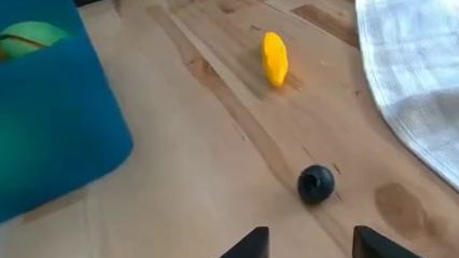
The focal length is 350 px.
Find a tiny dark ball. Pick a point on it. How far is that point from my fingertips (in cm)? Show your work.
Where the fingertips would meet: at (315, 240), depth ~ 10.9 cm
Tiny dark ball: at (317, 183), depth ~ 14.0 cm
Ahead = object depth - fingertip depth = 14.0 - 10.9 = 3.1 cm
Right of the fingertips ~ 0.4 cm
Down from the fingertips ~ -1.7 cm
Distance = sqrt(ahead**2 + right**2 + down**2) = sqrt(3.1**2 + 0.4**2 + (-1.7)**2) = 3.6 cm
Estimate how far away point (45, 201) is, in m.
0.171
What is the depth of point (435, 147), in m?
0.155
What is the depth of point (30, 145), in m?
0.149
